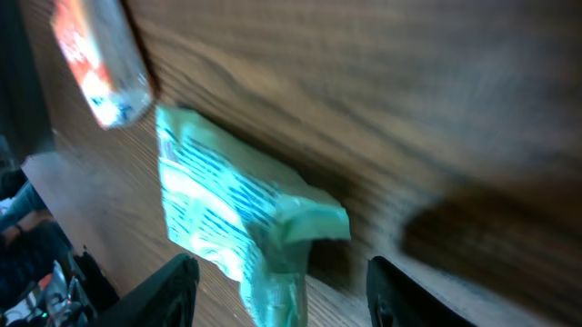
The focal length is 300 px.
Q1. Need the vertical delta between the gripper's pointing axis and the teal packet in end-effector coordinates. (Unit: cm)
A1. 1.8 cm up

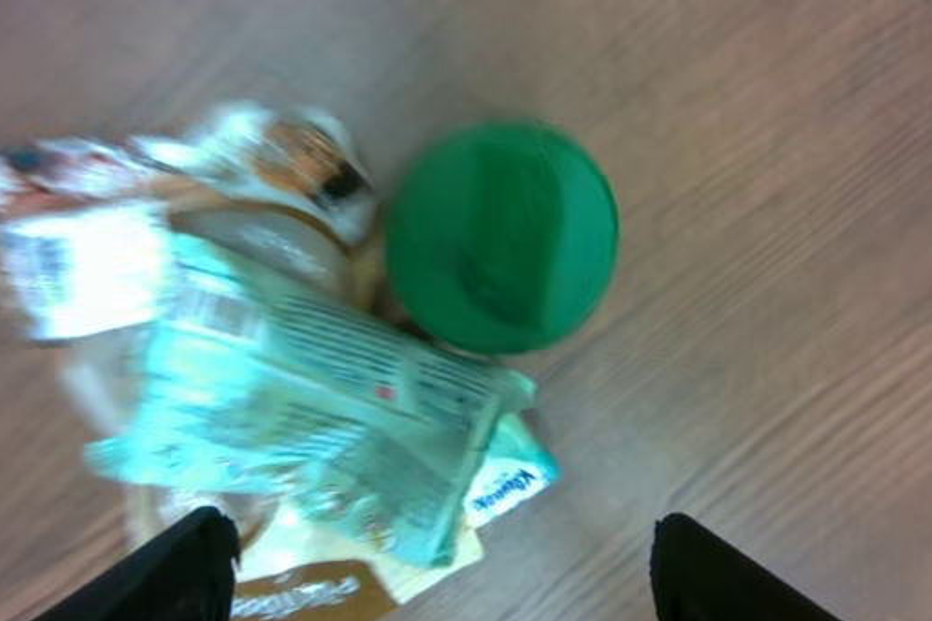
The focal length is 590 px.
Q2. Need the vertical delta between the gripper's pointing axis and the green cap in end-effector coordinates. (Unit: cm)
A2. 2.8 cm up

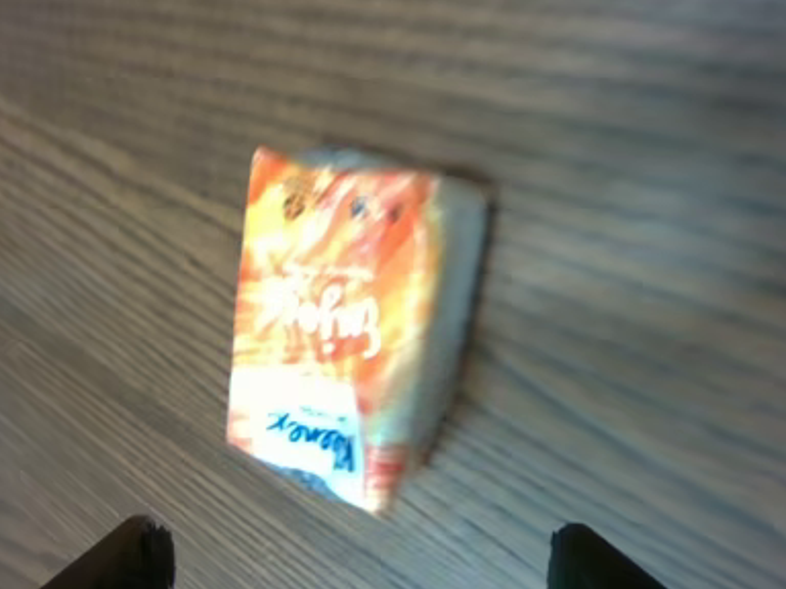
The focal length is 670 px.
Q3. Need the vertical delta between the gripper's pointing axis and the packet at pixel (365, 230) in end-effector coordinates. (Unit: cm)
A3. 2.9 cm up

